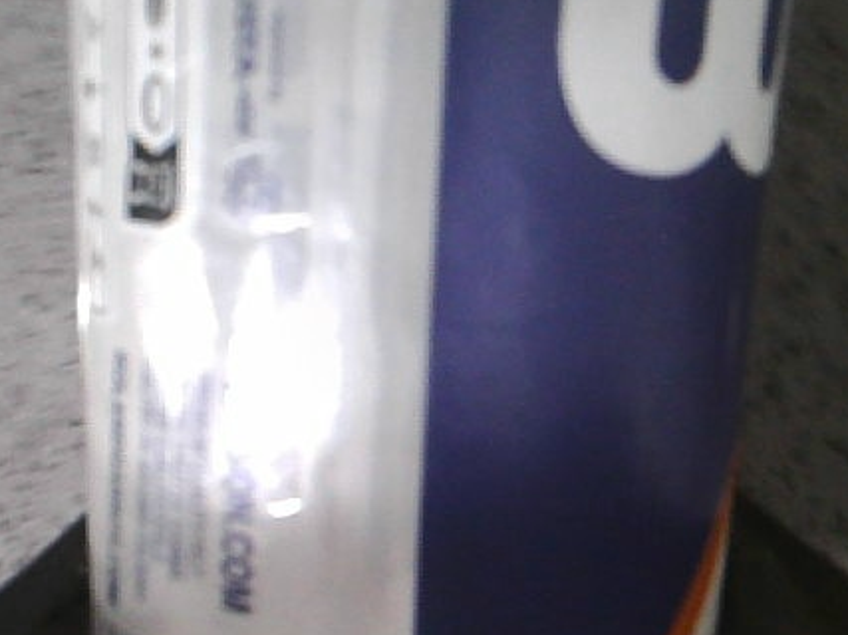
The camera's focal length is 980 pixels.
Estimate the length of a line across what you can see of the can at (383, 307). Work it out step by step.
Actual size ≈ 6.2 cm
Endpoints: (78, 307), (749, 307)
Size in pixels = 749 − 78 = 671 px
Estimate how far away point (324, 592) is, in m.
0.080
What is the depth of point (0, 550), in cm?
20.9
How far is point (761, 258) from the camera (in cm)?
15.2
